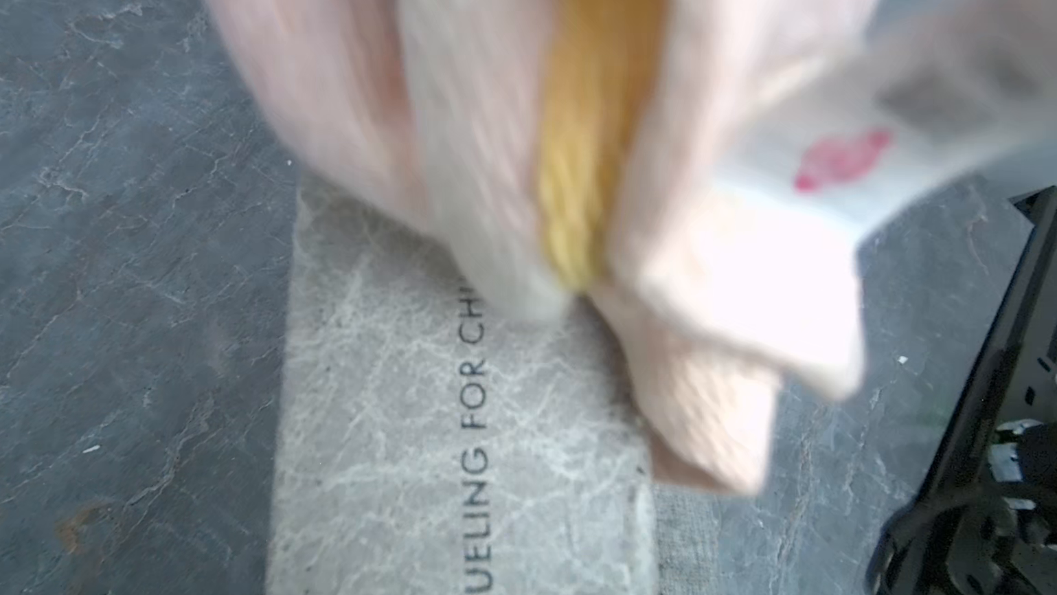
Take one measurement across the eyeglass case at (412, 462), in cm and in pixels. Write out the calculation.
True span ≈ 6.2 cm
Endpoints: (275, 462), (648, 462)
Apparent span = 648 − 275 = 373 px
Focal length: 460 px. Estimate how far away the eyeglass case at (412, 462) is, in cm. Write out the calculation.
Depth = focal length × true span / apparent span = 460 × 6.2 / 373 = 7.6 cm
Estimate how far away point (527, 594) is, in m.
0.073
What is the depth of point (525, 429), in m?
0.077
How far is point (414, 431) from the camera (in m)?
0.077
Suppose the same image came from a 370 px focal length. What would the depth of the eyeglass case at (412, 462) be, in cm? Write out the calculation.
Depth = focal length × true span / apparent span = 370 × 6.2 / 373 = 6.2 cm
